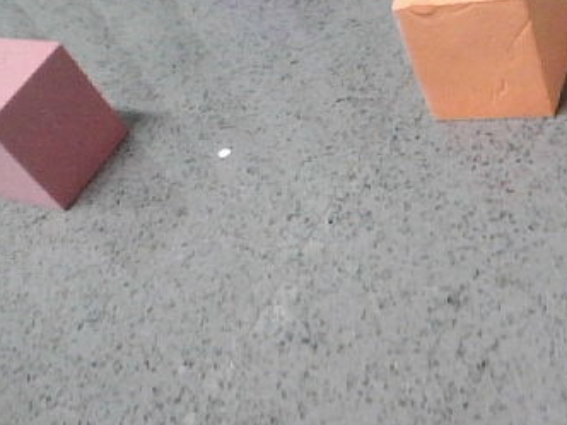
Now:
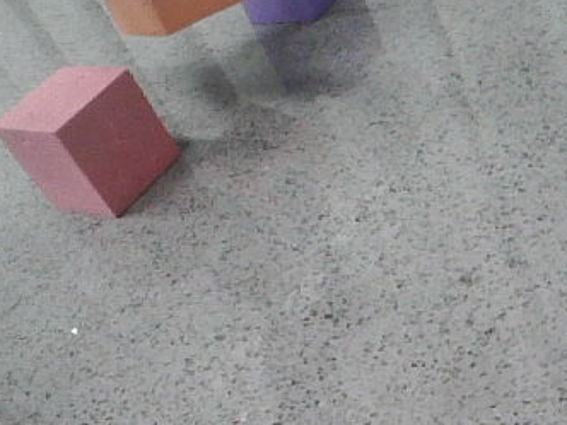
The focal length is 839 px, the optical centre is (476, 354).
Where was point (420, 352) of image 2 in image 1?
[408, 388]
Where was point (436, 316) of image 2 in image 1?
[423, 345]
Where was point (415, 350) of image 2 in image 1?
[402, 385]
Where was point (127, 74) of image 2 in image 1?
[58, 50]
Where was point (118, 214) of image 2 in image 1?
[65, 206]
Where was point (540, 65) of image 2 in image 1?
hidden
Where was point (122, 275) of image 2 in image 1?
[75, 282]
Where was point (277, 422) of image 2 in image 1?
out of view
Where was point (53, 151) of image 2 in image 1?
out of view
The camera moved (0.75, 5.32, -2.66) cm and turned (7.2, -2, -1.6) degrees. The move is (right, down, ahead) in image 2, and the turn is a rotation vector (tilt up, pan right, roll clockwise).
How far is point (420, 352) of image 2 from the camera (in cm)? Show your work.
In image 1: (408, 388)
Lens distortion: small
Without the rotation = (408, 388) rotated by (-7.2, 2, 1.6) degrees = (434, 493)
Shift in y = 493 − 352 = 141 px
Pixels from centre = 493 − 354 = 139 px
Depth = (focal length × move down − pixels from centre × move ahead) ÷ shift = (839 × 5.32 − 139 × (-2.66)) ÷ 141 = (4463.48 − (-369.74)) ÷ 141 = 4833.22 ÷ 141 = 34.3 cm
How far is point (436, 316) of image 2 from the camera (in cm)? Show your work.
In image 1: (423, 345)
Lens distortion: small
Without the rotation = (423, 345) rotated by (-7.2, 2, 1.6) degrees = (451, 450)
Shift in y = 450 − 316 = 134 px
Pixels from centre = 450 − 354 = 96 px
Depth = (focal length × move down − pixels from centre × move ahead) ÷ shift = (839 × 5.32 − 96 × (-2.66)) ÷ 134 = (4463.48 − (-255.36)) ÷ 134 = 4718.84 ÷ 134 = 35.2 cm
